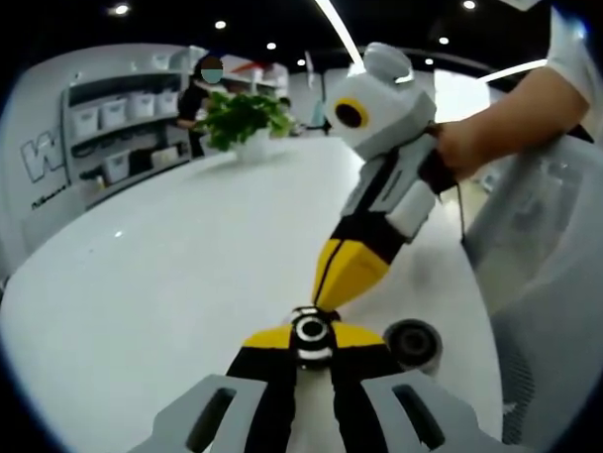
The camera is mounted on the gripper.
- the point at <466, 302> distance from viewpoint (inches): 5
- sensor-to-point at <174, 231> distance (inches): 12
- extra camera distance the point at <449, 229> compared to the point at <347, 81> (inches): 5
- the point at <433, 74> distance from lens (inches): 126
